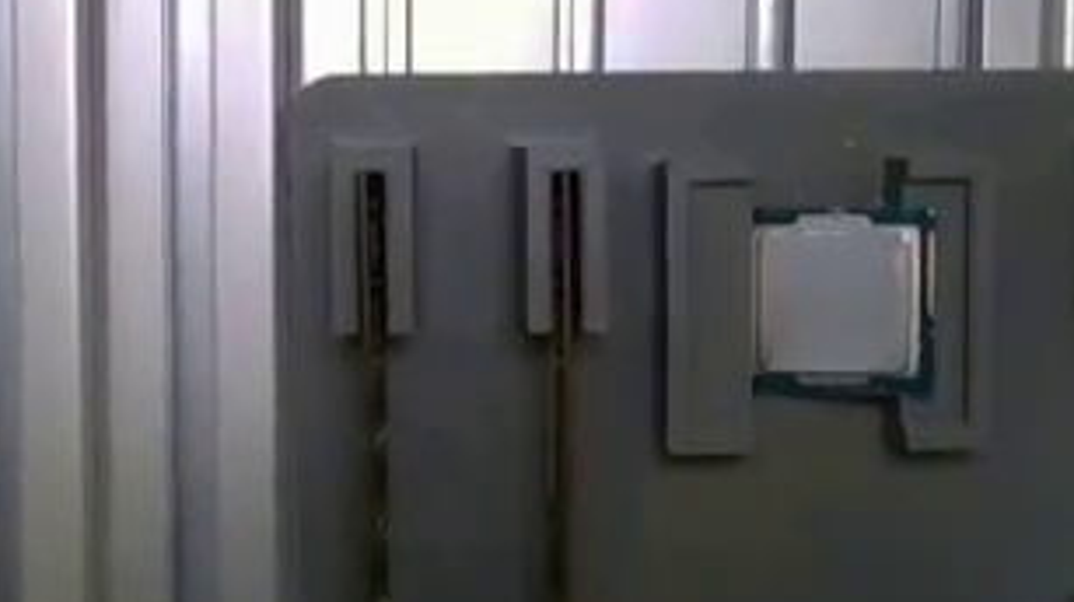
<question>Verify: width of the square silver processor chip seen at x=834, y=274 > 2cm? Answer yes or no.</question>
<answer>yes</answer>
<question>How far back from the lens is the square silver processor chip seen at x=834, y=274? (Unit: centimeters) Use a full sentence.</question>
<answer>From the lens, the square silver processor chip seen at x=834, y=274 is about 26.8cm away.</answer>
